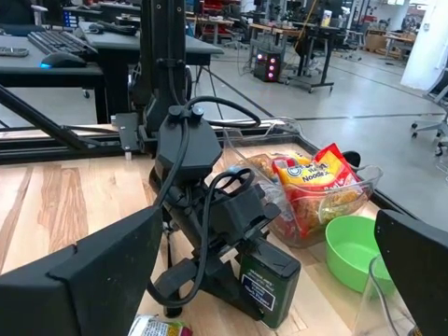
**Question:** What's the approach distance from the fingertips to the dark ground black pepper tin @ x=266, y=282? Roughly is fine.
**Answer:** The fingertips would draw even with the dark ground black pepper tin @ x=266, y=282 after a forward move of 15 cm.

